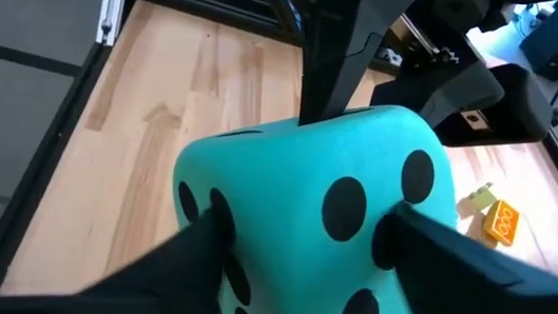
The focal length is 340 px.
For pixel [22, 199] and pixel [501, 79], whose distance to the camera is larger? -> That would be pixel [22, 199].
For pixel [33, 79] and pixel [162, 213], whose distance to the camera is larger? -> That would be pixel [33, 79].
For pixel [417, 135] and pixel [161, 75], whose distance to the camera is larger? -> That would be pixel [161, 75].
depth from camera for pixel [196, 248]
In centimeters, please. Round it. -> Estimated at 8 cm.
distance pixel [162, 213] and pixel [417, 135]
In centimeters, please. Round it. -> It's about 26 cm.
